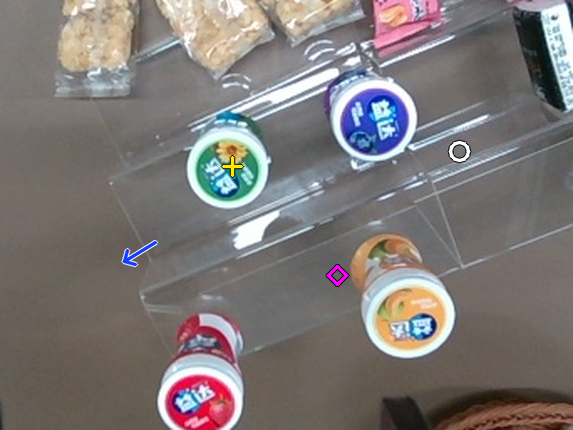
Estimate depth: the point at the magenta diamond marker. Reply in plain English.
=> The photo places the point at the magenta diamond marker at a depth of 64.5 cm.
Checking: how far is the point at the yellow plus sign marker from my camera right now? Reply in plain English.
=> In camera coordinates, the point at the yellow plus sign marker has a depth of 43.4 cm.
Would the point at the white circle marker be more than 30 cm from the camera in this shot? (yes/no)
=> yes
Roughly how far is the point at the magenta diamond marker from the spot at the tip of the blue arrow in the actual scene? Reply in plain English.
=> The segment joining the point at the magenta diamond marker and the spot at the tip of the blue arrow has a length of 21.0 cm.
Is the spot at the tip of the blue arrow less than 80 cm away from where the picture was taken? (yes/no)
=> yes
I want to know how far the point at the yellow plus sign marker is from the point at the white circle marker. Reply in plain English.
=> The straight-line distance between the point at the yellow plus sign marker and the point at the white circle marker is 26.7 cm.
